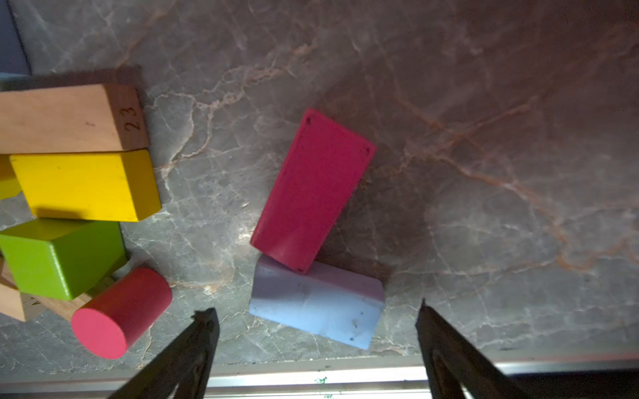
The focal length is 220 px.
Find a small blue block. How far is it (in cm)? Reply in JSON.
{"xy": [329, 302], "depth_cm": 10.3}
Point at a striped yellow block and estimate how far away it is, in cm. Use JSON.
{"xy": [90, 186], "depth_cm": 9.9}
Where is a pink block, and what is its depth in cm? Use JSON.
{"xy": [329, 157], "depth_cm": 8.2}
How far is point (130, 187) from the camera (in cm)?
9.9
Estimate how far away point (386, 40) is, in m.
0.08
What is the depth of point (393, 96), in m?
0.09
